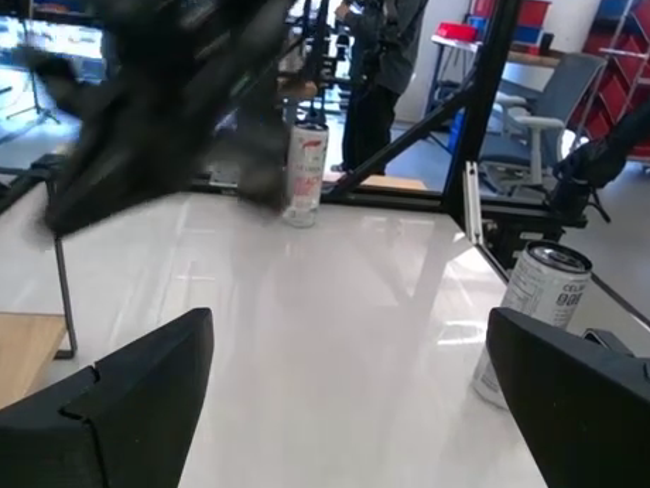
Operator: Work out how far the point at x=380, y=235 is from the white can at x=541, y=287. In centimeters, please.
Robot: 41.7 centimeters.
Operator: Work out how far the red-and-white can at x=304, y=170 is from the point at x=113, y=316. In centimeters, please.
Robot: 35.6 centimeters.
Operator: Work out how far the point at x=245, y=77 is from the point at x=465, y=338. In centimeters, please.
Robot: 43.9 centimeters.
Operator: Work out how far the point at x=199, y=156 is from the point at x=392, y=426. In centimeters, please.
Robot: 30.5 centimeters.
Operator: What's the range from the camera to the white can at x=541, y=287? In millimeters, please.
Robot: 378 millimeters.
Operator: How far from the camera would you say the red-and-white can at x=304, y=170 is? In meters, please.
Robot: 0.711 meters.
